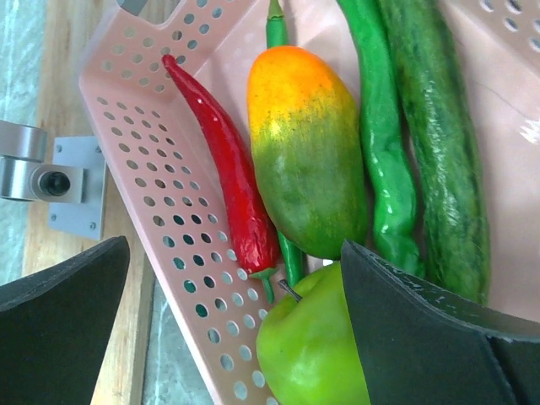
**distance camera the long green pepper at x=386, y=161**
0.194 m

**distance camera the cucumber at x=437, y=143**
0.170 m

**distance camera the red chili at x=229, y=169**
0.248 m

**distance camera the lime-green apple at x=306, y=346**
0.152 m

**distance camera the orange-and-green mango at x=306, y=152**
0.180 m

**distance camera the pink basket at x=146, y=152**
0.254 m

